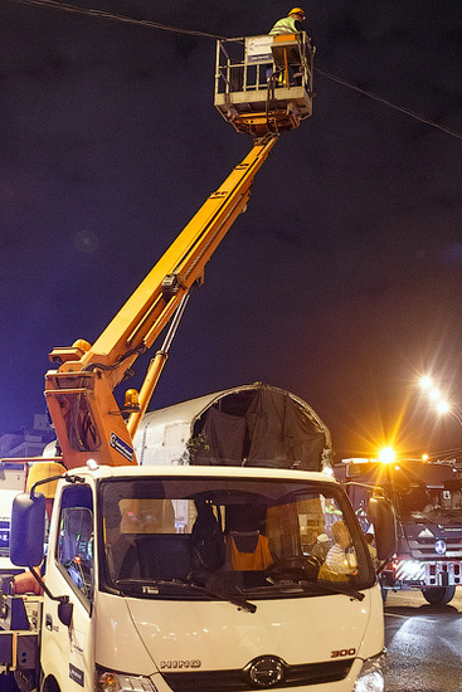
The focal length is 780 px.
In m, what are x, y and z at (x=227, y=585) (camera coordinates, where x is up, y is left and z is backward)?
(-1.42, 0.02, -4.62)

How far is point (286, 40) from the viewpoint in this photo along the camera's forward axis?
11.6 m

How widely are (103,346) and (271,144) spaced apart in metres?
4.52

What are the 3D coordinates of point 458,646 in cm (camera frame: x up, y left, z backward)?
(-433, -328, -1123)

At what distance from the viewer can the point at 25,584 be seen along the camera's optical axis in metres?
6.74

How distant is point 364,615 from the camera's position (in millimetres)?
4731

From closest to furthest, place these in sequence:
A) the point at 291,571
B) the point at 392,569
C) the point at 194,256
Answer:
the point at 291,571
the point at 194,256
the point at 392,569

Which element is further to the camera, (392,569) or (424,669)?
(392,569)

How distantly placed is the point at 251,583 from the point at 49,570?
5.03ft

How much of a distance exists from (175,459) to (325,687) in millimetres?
5554

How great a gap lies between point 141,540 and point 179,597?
24.6 inches

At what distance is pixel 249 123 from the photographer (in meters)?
12.1

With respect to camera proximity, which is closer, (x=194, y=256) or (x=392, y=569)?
(x=194, y=256)

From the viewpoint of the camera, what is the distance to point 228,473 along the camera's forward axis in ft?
17.3

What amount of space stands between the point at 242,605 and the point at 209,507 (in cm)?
91

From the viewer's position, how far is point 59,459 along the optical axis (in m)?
9.35

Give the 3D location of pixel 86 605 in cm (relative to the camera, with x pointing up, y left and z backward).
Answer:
(-149, 83, -449)

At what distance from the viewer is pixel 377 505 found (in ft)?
17.9

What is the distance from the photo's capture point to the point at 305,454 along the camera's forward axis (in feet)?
34.6

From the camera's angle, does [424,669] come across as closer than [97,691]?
No

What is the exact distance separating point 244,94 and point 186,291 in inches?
131

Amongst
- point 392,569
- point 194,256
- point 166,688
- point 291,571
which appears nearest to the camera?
point 166,688

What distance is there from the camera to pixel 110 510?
4.87 meters
